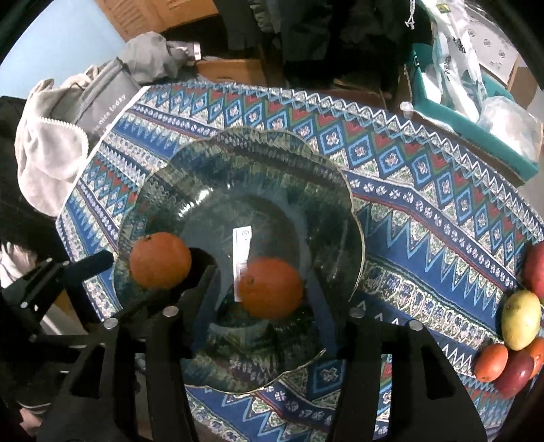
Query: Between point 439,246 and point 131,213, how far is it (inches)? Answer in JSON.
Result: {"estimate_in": 12.9}
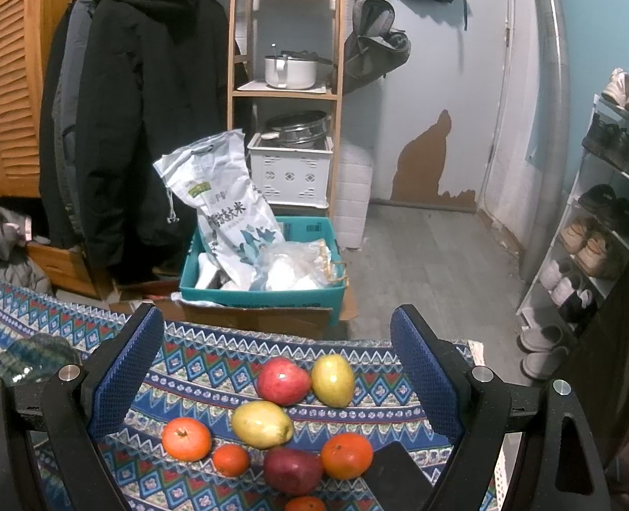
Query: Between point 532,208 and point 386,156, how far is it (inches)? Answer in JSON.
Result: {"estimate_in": 33.8}
